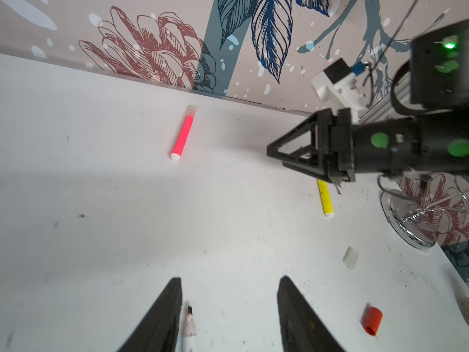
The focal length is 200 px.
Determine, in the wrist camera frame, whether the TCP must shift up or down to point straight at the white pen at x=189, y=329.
down
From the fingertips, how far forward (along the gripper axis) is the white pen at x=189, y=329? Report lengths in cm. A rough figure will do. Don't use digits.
five centimetres
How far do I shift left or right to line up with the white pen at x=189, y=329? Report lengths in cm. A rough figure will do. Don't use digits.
four centimetres to the left
